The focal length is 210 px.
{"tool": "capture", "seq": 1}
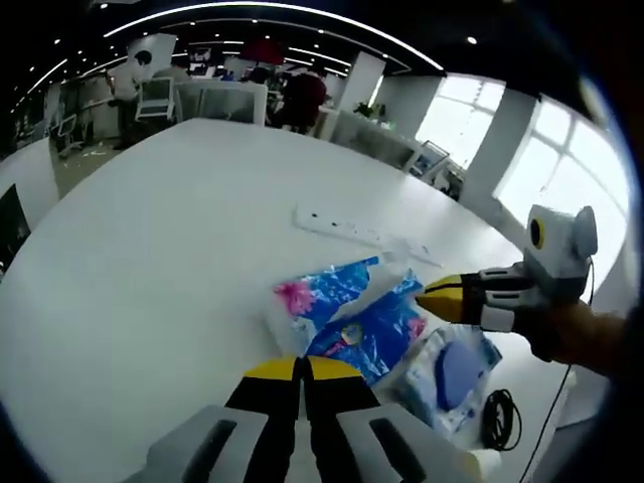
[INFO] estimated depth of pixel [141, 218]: 229 mm
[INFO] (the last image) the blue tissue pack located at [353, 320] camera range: 148 mm
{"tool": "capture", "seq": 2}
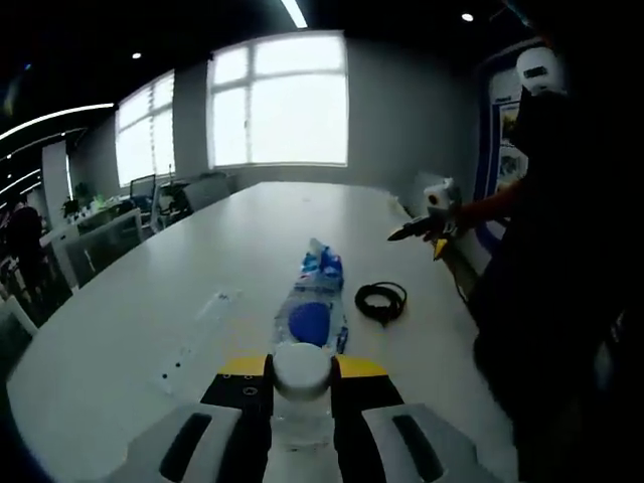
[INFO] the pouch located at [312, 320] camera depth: 386 mm
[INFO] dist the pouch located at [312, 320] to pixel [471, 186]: 2379 mm
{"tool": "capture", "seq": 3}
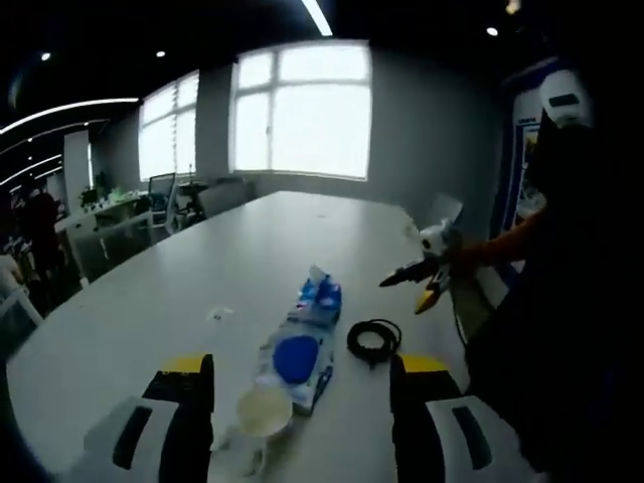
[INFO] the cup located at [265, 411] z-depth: 213 mm
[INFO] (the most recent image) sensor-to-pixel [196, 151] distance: 2699 mm
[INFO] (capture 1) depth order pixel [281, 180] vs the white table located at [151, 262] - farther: Pixel [281, 180]
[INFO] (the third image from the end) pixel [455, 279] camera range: 163 mm
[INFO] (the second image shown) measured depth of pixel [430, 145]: 1722 mm
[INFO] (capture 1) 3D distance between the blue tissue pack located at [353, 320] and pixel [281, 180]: 313 mm
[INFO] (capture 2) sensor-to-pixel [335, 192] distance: 1316 mm
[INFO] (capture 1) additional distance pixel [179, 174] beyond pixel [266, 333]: 142 mm
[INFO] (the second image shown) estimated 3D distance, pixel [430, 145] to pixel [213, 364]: 2372 mm
